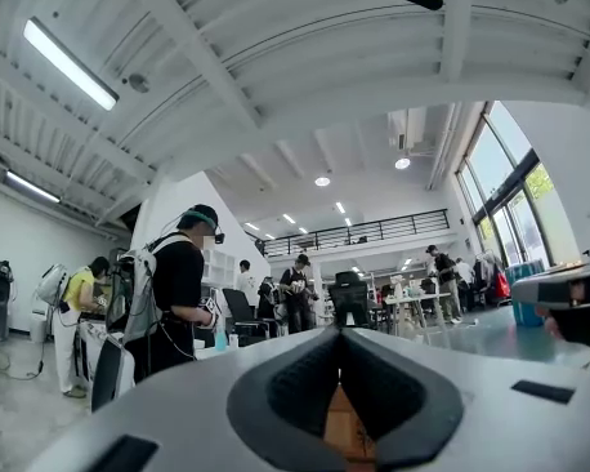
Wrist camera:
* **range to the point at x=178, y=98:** 1.63 meters
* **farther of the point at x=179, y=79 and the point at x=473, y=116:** the point at x=473, y=116
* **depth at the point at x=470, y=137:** 3.46 meters
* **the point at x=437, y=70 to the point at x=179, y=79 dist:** 2.39 meters
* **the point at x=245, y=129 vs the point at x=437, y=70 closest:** the point at x=437, y=70
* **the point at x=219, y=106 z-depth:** 1.75 meters
